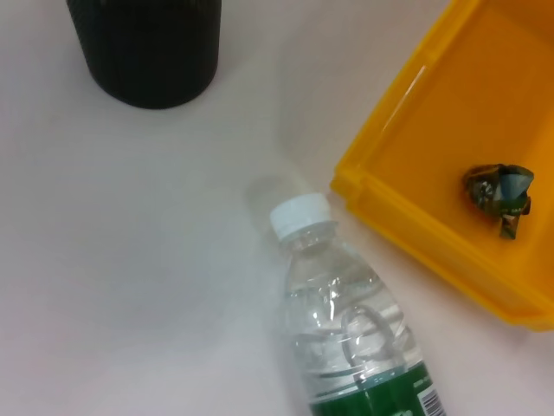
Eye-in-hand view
**I want to know how far the point at 78,346 is from the camera. I need it in centimeters.**
About 26.9 cm from the camera.

**I want to know how far the point at 224,255 is from the camera. I need it in centimeters.**
About 29.6 cm from the camera.

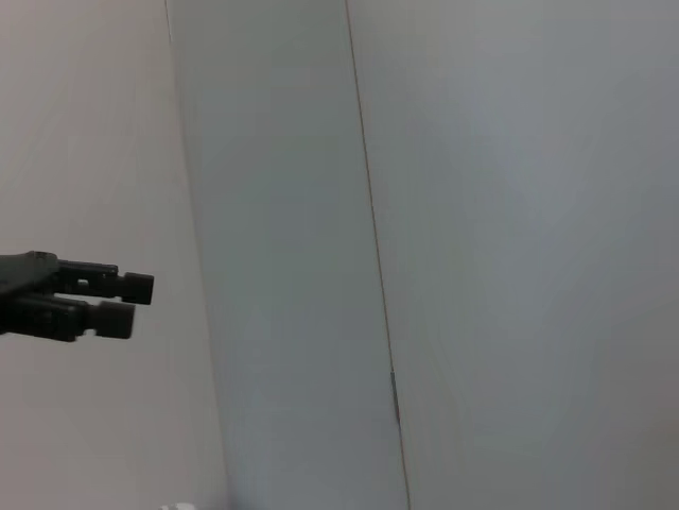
**I want to know how far the point at 462,333 is from the camera. I need it in centimeters.**
About 52.3 cm from the camera.

**I want to know how far the point at 526,472 is from the camera. I need it in centimeters.**
About 48.6 cm from the camera.

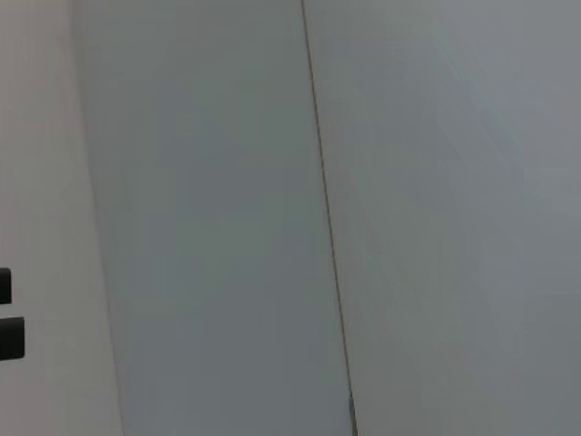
**I want to know how far the point at 569,82 is from the camera. I need it in centimeters.**
About 43.1 cm from the camera.

**I want to know how far the point at 509,346 is from the camera. I need it in centimeters.**
About 47.3 cm from the camera.

